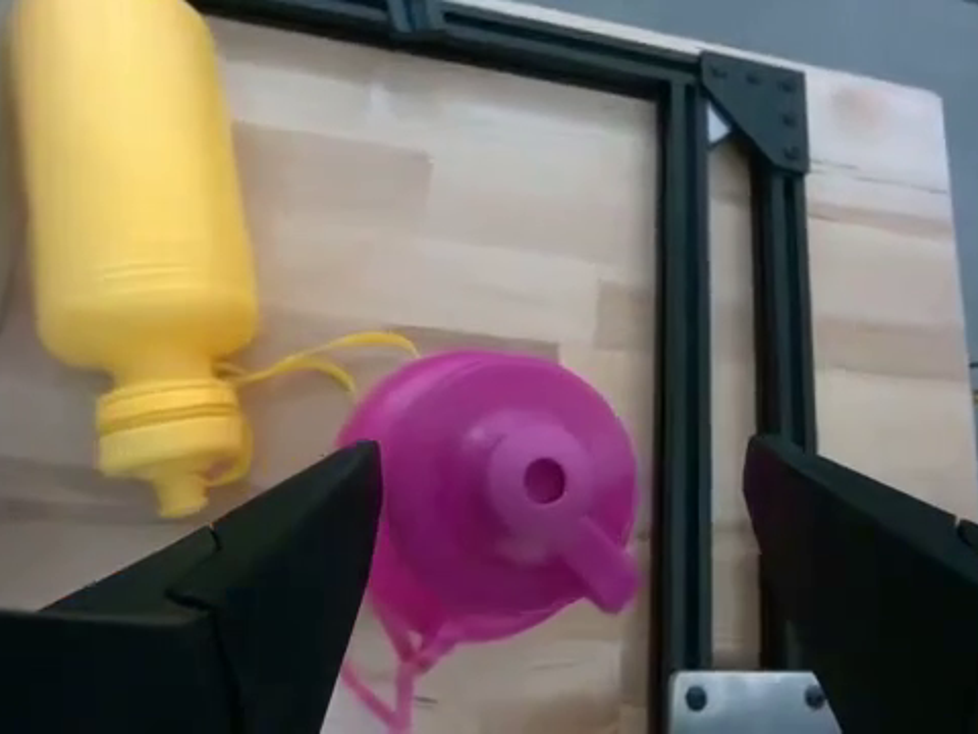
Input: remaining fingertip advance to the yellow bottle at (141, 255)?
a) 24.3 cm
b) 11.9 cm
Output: b) 11.9 cm
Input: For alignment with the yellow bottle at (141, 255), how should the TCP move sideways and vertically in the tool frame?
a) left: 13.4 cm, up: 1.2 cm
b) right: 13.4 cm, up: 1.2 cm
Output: a) left: 13.4 cm, up: 1.2 cm
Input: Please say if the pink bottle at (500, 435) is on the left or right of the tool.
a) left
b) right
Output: a) left
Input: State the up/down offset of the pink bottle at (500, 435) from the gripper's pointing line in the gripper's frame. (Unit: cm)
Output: Up: 0.6 cm.
